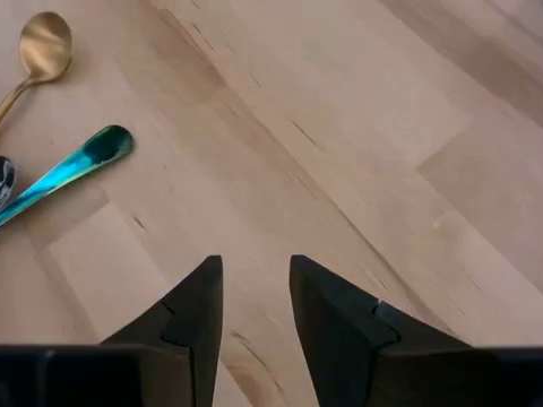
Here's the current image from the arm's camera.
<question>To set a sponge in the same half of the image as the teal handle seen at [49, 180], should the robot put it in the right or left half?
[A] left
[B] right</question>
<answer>[A]</answer>
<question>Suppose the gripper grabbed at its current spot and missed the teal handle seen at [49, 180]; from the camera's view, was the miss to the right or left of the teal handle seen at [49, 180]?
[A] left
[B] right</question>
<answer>[B]</answer>
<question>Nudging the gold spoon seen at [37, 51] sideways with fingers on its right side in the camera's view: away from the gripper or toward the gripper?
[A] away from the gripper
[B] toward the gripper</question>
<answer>[A]</answer>
